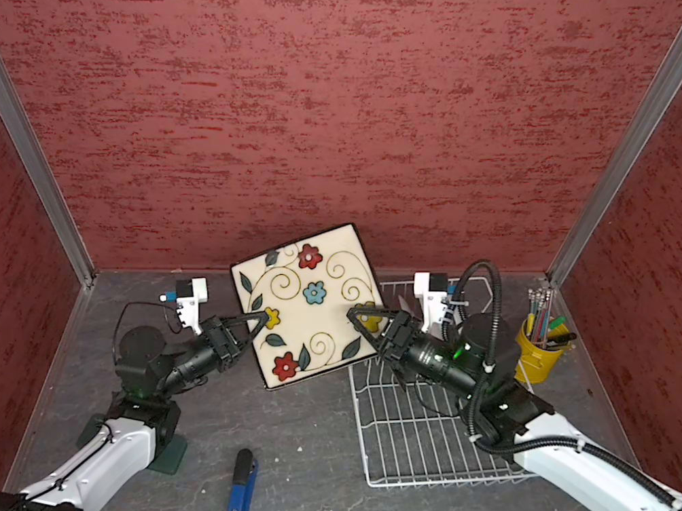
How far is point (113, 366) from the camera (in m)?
0.611
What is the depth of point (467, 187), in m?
1.091
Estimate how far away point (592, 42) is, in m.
0.861
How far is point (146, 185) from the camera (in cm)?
108.7
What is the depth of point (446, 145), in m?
1.015
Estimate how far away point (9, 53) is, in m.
0.879
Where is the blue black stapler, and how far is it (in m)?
(244, 478), 0.855 m
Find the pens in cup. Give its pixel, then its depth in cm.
(544, 329), 99.9 cm
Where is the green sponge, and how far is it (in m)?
(170, 466), 0.905 m
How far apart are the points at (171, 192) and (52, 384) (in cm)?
50.0
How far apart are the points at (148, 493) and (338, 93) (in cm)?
81.2
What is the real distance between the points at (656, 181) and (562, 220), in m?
0.227
